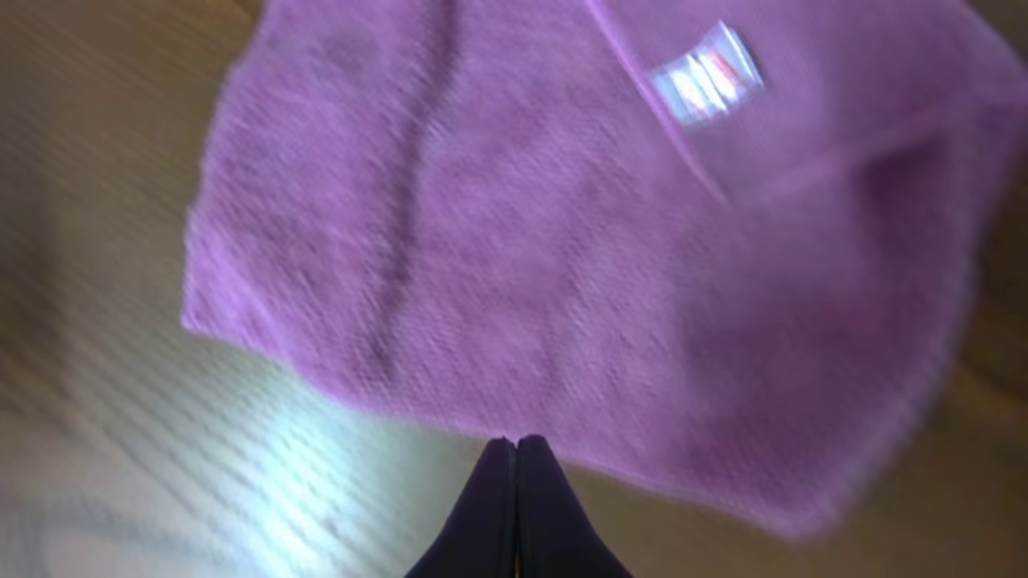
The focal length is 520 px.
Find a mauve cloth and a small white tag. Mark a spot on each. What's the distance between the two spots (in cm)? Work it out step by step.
Mauve cloth: pixel (522, 262), depth ~ 19.6 cm
Small white tag: pixel (709, 81), depth ~ 19.3 cm
Difference across the image ~ 9.7 cm
Depth difference = 19.6 - 19.3 = 0.3 cm
Total distance = sqrt(difference across the image**2 + depth difference**2) = sqrt(9.7**2 + 0.3**2) = 9.7 cm
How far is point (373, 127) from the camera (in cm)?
20.4
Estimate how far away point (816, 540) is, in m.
0.181
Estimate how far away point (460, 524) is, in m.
0.063
